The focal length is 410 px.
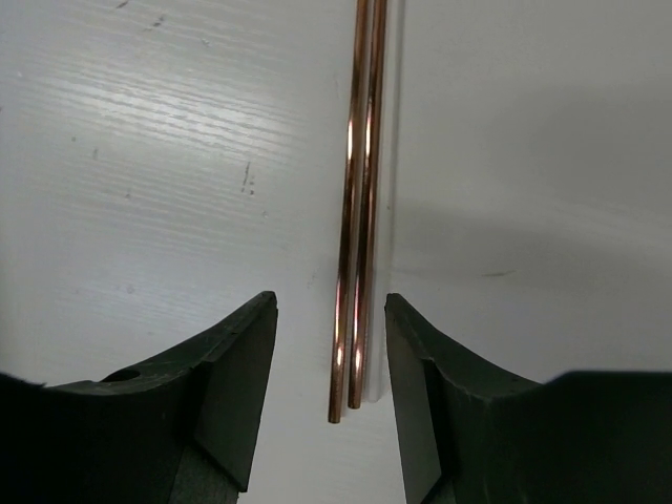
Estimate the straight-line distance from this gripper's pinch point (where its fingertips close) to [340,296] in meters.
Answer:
0.045

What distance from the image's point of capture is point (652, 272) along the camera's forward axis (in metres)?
0.184

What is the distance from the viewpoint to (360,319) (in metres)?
0.195

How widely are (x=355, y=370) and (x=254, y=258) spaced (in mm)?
72

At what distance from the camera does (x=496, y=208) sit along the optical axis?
0.181m

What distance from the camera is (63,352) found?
0.699 feet

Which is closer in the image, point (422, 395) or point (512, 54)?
point (422, 395)

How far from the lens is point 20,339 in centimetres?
21.3

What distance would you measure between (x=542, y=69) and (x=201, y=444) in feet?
0.579

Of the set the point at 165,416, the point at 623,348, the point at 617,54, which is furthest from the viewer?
the point at 623,348

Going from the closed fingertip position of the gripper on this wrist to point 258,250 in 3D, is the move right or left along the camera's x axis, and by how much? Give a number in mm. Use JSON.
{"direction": "left", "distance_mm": 34}

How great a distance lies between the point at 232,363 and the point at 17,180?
0.171 meters

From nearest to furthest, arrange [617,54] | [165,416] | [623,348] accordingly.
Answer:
[165,416] < [617,54] < [623,348]

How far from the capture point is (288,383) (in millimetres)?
210

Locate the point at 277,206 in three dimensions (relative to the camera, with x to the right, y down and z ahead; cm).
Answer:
(-3.0, -1.9, 18.6)

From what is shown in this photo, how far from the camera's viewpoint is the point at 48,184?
0.190m

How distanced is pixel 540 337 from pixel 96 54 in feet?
0.775

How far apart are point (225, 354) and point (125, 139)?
0.139 meters

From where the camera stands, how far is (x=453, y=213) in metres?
0.182

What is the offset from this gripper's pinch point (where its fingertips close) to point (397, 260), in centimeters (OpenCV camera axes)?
(3.0, -1.4, 4.0)

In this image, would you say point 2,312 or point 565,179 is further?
point 2,312

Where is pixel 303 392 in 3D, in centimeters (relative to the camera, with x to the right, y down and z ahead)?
(-2.1, 7.3, 21.0)

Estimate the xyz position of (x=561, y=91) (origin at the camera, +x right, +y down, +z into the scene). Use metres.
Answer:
(0.088, -0.064, 0.167)

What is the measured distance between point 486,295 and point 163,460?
160mm

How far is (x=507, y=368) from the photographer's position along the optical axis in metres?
0.200

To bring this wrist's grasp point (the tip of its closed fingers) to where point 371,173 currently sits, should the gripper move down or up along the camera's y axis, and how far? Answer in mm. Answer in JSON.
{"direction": "up", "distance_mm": 52}

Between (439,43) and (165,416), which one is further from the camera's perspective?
(439,43)
